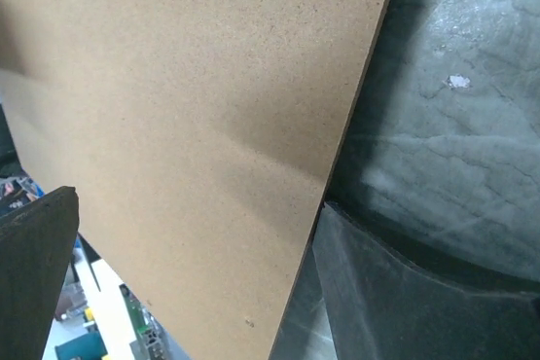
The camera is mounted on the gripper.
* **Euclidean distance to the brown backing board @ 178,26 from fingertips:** 6.0 cm
